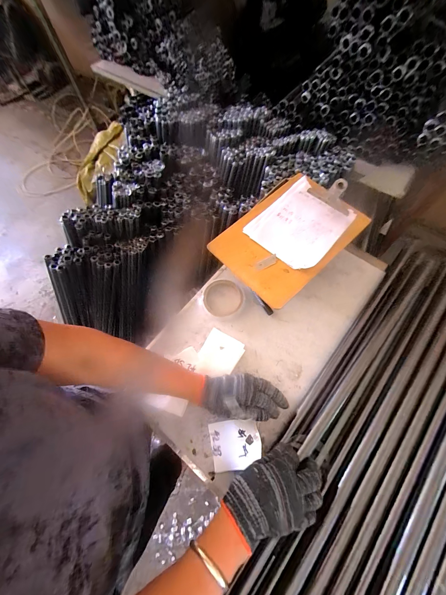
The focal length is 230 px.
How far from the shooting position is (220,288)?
1.744 ft

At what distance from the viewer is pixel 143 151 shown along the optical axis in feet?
2.546

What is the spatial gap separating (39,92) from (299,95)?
234.8 cm

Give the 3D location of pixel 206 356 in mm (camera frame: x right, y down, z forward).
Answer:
(-35, 124, 485)

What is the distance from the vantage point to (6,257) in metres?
1.572

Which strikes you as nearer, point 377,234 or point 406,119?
point 406,119

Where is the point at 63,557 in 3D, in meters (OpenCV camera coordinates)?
(-0.137, 0.222, 0.197)

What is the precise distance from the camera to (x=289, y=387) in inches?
18.12

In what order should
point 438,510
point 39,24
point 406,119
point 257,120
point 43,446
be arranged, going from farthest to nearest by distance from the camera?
point 39,24 > point 257,120 > point 406,119 > point 438,510 > point 43,446

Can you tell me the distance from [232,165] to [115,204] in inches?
14.79

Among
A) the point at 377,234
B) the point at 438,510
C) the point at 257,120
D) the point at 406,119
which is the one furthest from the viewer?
the point at 377,234

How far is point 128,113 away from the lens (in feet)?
3.726

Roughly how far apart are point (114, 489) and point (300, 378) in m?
0.349

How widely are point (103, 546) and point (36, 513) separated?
131 millimetres

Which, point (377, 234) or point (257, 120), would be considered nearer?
point (257, 120)

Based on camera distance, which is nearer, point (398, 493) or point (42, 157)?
point (398, 493)

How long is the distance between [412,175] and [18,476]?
3.163 feet

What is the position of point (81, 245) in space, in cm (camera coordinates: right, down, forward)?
(-41.6, -15.3, 67.9)

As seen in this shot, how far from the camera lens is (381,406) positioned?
42.0 cm

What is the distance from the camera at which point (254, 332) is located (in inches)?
19.87

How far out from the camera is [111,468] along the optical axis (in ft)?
0.941

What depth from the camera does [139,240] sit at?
0.671 meters

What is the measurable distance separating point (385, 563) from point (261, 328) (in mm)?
384
